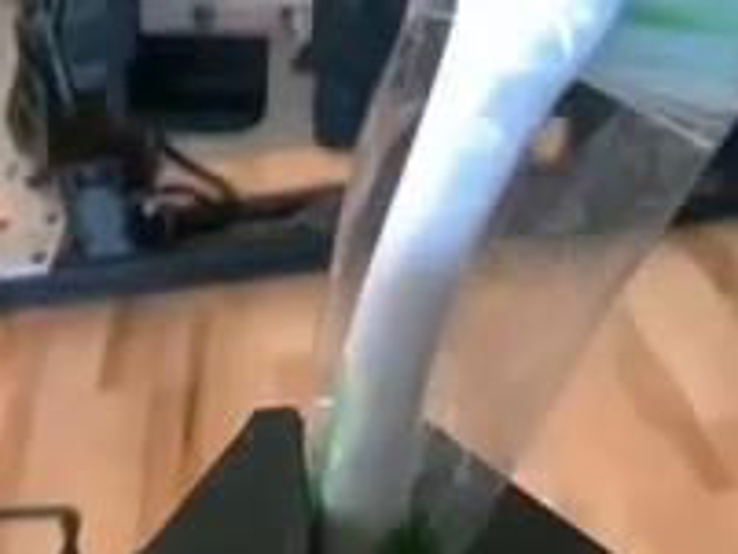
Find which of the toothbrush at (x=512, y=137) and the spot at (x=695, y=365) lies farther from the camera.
The spot at (x=695, y=365) is further away.
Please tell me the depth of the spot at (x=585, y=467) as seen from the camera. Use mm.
The depth is 500 mm.
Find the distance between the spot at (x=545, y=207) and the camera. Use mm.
Maybe 75 mm.
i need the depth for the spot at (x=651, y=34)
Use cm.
It's about 7.2 cm away.
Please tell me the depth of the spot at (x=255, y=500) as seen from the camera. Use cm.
The depth is 8.7 cm.
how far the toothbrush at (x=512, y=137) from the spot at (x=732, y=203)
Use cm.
64.3 cm
